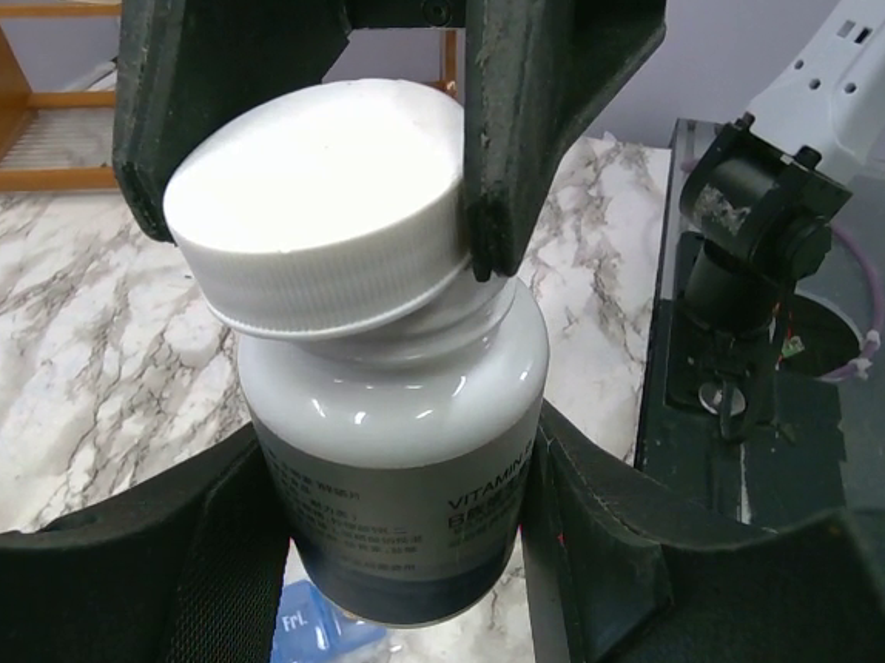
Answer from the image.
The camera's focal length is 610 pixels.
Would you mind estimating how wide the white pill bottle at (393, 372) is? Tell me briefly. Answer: Best guess: 4.7 centimeters.
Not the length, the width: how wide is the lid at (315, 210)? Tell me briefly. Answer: About 3.3 centimeters.
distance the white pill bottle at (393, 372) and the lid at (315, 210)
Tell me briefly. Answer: Close to 2.6 centimeters.
